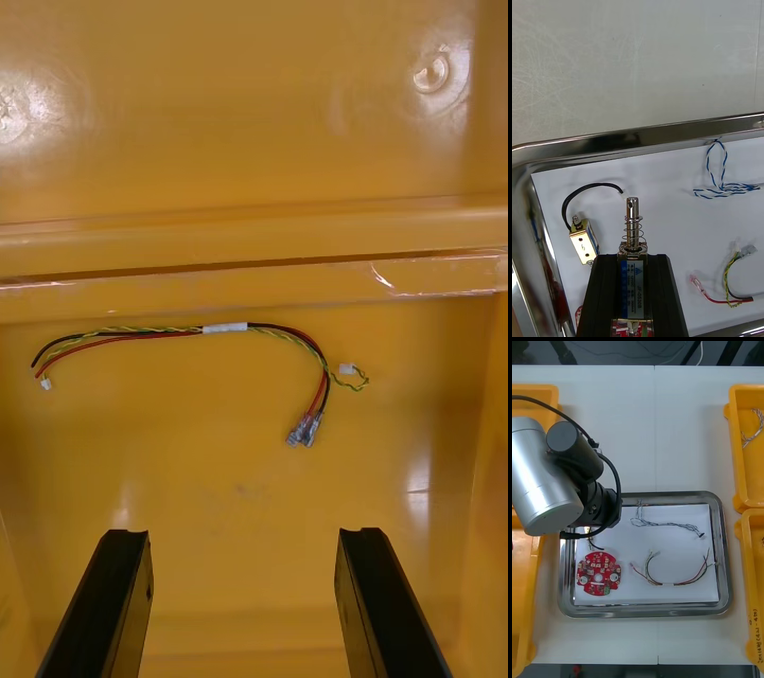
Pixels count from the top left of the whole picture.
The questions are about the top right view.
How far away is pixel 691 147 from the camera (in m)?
0.165

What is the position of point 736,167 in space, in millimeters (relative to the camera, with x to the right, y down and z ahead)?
(89, 4, 176)

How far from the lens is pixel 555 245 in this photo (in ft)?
0.548

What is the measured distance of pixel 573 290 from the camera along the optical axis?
0.181m

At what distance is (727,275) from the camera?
205 mm

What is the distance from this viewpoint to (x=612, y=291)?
0.079m

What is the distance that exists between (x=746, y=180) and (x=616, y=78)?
0.140 metres

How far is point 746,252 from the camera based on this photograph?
0.663 ft

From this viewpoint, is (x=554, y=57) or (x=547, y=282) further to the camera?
(x=547, y=282)

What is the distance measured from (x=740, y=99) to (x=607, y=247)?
0.164 metres

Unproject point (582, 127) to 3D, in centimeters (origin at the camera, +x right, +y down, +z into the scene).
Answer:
(-3.7, -2.6, 15.0)

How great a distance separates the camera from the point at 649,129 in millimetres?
126

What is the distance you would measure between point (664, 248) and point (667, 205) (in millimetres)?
42

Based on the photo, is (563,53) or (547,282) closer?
(563,53)

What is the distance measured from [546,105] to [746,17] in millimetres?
158

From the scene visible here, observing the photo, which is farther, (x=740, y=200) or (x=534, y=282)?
(x=740, y=200)

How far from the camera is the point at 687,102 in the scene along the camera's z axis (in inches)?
6.20
